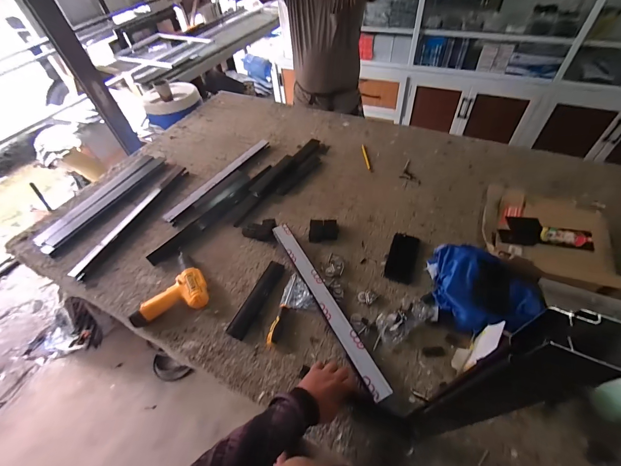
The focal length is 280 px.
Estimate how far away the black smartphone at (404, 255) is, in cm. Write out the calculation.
Opposite edges: (406, 234), (396, 282)
Actual span across the line of sight: about 14.5 cm
Apparent span = sqrt((406 - 396)^2 + (282 - 234)^2) = 49 px
Distance from the camera = focal length * actual span / apparent span = 280 * 14.5 / 49 = 82.9 cm
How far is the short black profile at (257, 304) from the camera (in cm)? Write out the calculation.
Opposite edges: (280, 263), (232, 337)
Actual span across the line of sight: about 24.5 cm
Apparent span = sqrt((280 - 232)^2 + (337 - 263)^2) = 88 px
Distance from the camera = focal length * actual span / apparent span = 280 * 24.5 / 88 = 78.0 cm
